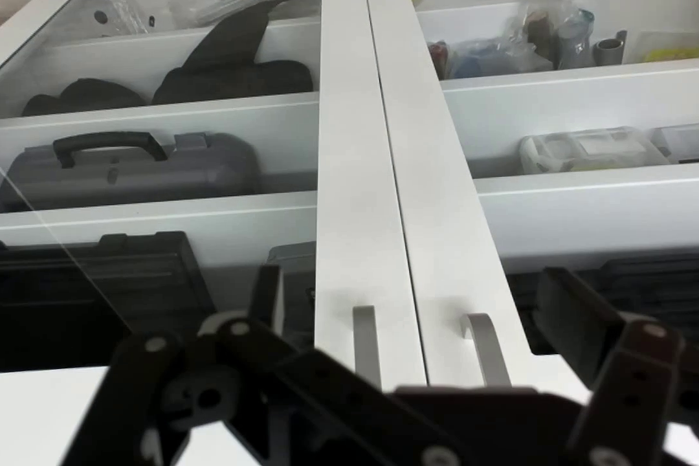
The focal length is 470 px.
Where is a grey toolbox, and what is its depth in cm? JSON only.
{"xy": [122, 173], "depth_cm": 61.4}
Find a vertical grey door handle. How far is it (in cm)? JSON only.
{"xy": [476, 322], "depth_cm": 28.2}
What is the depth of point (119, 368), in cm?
9.8
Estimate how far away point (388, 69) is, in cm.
54.8
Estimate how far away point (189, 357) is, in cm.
11.0
